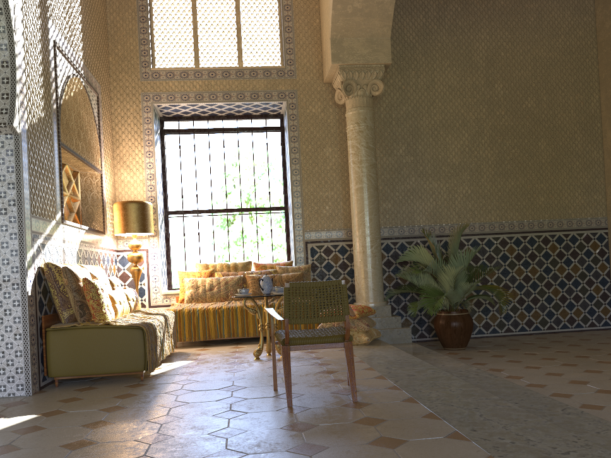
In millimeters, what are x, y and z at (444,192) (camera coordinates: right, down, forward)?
(3049, -792, 12395)

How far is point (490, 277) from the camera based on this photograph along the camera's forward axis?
12366 millimetres

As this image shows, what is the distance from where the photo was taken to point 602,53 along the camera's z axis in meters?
12.9

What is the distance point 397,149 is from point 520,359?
205 inches

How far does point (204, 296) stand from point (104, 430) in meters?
6.12

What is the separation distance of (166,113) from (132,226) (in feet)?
10.8

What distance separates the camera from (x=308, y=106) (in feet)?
40.1

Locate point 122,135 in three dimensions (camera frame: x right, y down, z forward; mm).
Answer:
(-3817, -1944, 11751)

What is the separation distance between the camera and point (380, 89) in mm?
11387

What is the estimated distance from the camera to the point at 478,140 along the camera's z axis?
1258 centimetres

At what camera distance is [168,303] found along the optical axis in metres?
11.6

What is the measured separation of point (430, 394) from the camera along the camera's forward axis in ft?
18.2

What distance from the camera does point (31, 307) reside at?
672cm

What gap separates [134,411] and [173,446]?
1.42m

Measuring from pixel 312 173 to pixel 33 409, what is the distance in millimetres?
7694

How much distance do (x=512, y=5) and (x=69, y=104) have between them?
9763 mm

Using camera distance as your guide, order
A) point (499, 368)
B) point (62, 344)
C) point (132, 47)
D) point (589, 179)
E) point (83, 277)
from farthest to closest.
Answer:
point (589, 179) > point (132, 47) > point (499, 368) > point (83, 277) > point (62, 344)

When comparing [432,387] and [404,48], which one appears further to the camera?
[404,48]

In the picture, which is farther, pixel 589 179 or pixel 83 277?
pixel 589 179

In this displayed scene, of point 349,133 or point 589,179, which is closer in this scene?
point 349,133

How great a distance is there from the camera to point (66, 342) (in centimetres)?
689

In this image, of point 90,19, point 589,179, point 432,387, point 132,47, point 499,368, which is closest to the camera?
point 432,387

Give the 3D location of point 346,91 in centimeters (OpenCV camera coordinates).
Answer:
(83, -275, 1139)
